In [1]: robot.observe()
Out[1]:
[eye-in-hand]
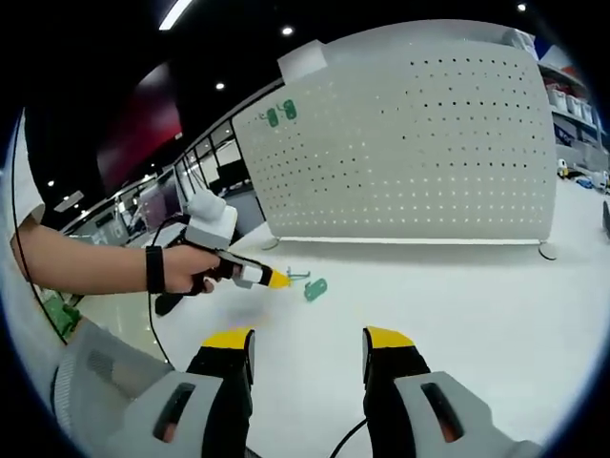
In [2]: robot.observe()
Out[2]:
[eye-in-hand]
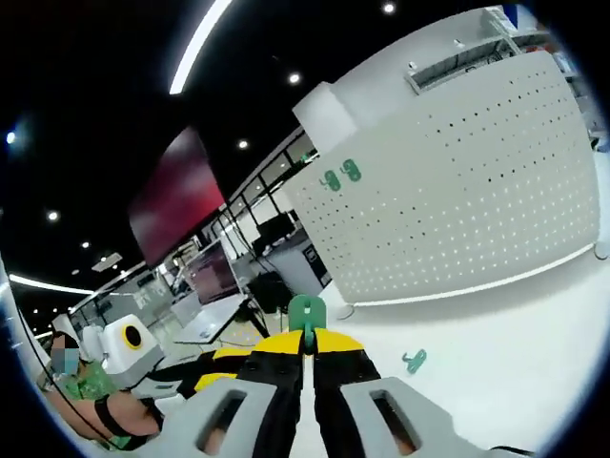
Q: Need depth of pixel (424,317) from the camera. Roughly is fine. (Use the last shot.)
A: It's 13 inches away.
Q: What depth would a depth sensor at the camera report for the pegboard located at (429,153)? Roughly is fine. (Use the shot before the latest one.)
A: 11 inches or so.
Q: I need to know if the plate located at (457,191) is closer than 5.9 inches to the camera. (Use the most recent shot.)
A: No.
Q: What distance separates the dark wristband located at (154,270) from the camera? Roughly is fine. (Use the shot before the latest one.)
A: 7 inches.
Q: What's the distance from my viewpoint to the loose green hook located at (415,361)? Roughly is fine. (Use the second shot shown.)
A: Depth: 9 inches.
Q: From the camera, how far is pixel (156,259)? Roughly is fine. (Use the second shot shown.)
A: Estimated at 27 inches.
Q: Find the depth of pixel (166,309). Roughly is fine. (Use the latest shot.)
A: Around 175 inches.
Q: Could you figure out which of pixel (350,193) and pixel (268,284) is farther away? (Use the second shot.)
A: Pixel (268,284) sits farther back.
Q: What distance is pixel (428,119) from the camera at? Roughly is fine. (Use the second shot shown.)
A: 9 inches.
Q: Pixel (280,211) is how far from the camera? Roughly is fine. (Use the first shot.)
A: It's about 21 inches away.
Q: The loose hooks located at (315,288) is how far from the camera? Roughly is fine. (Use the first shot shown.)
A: Looks like 12 inches.
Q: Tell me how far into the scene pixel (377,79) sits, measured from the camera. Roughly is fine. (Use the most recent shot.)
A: 78 inches or so.
